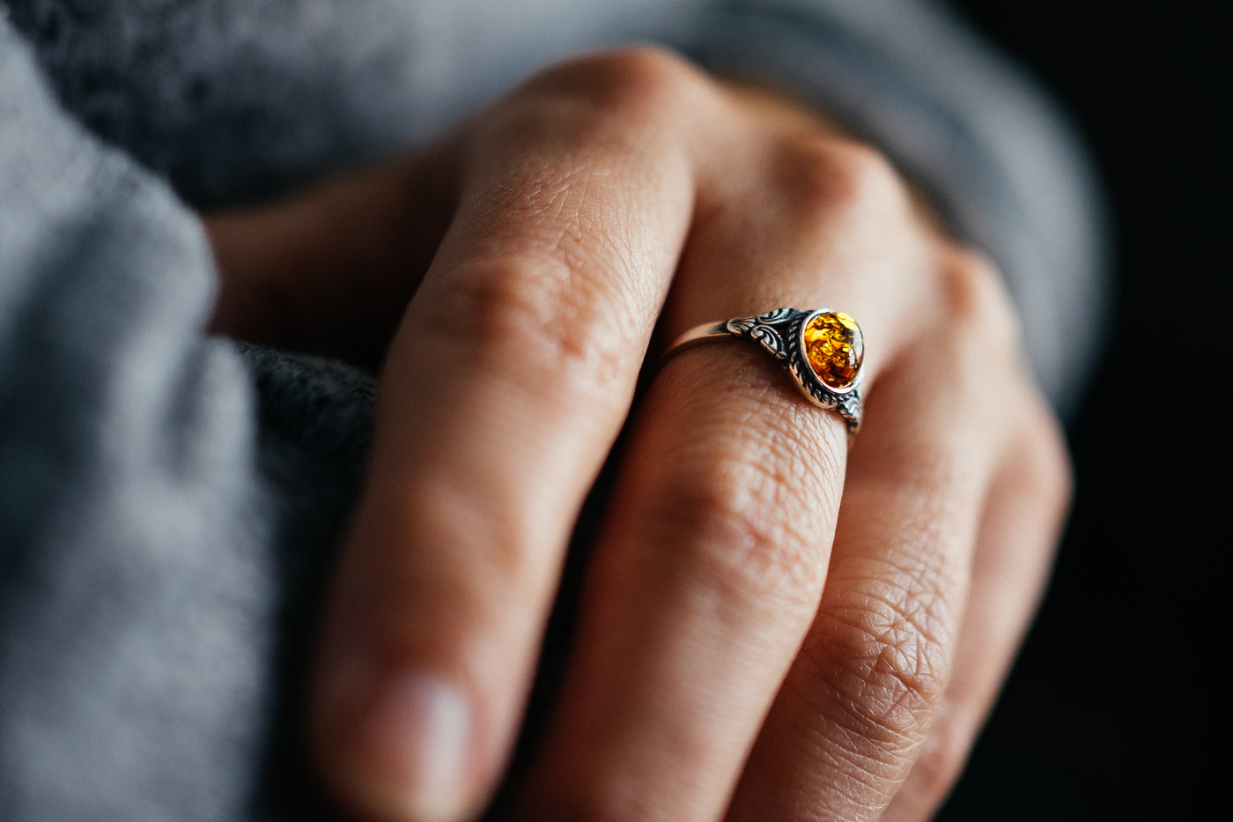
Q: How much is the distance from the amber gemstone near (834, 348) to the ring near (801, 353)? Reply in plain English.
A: Just about 0.5 centimeters.
